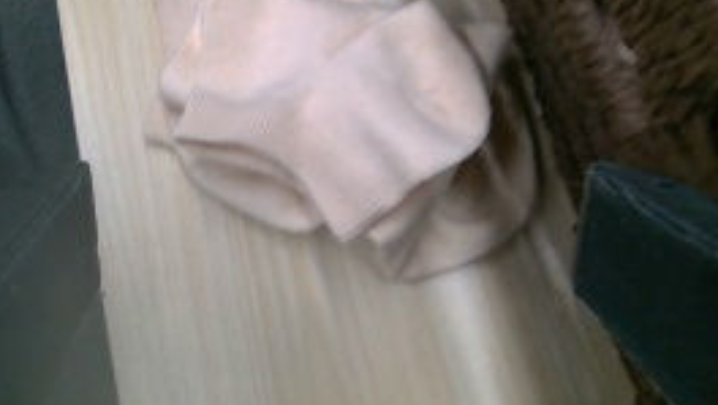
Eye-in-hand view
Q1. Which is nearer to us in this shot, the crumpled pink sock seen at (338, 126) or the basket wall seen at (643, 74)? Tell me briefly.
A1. I'd say the basket wall.

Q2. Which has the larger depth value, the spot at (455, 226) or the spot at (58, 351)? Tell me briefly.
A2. The spot at (455, 226) is the more distant one.

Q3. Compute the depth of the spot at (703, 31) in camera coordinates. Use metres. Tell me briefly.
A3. Close to 0.097 m.

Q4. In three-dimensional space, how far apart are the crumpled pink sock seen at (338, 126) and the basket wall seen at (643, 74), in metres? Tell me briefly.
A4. Straight line: 0.080 m.

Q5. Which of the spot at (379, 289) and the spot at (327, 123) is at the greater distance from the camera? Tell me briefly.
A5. The spot at (379, 289) is more distant.

